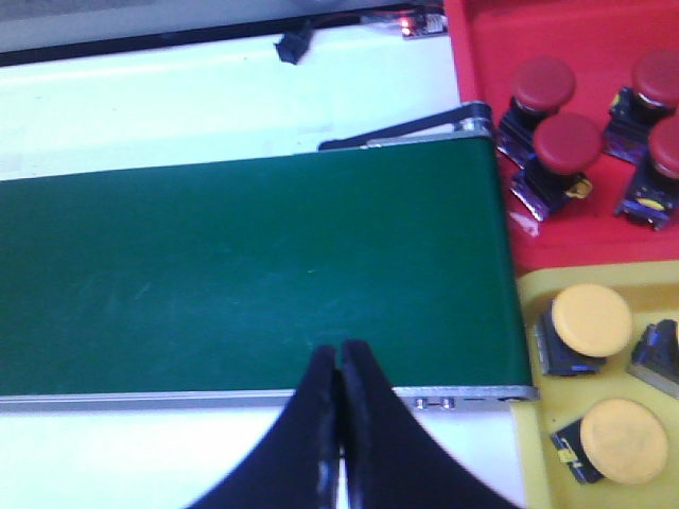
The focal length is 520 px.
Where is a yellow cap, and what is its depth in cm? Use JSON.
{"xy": [623, 437], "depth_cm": 24.2}
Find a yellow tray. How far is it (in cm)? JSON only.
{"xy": [649, 285], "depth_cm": 31.5}
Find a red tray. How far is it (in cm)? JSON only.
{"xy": [597, 36], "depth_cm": 42.2}
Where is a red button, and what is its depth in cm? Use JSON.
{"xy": [543, 85], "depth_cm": 32.3}
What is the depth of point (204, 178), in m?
0.342
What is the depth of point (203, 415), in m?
0.355
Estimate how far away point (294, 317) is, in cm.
29.6
